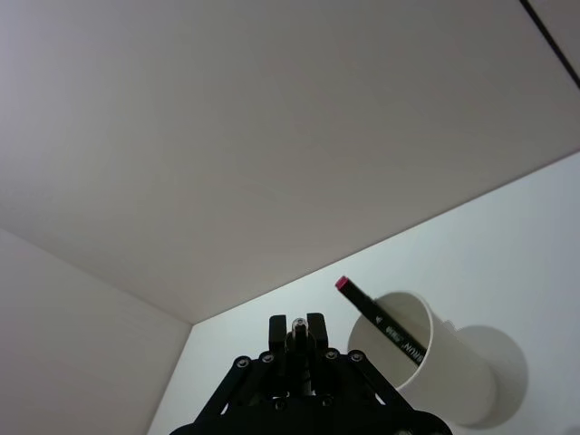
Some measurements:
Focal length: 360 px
- What is the direct line distance between the point at (378, 238) and the cup at pixel (426, 363) in mm?
- Straight-line distance, the point at (378, 238) to the cup at pixel (426, 363): 345 mm.
- What's the camera's distance to the cup at pixel (426, 363) in mm?
- In camera coordinates, the cup at pixel (426, 363) has a depth of 246 mm.
- Looking at this photo, what's the depth of the point at (217, 241) in mm?
- The camera's distance to the point at (217, 241) comes out to 683 mm.
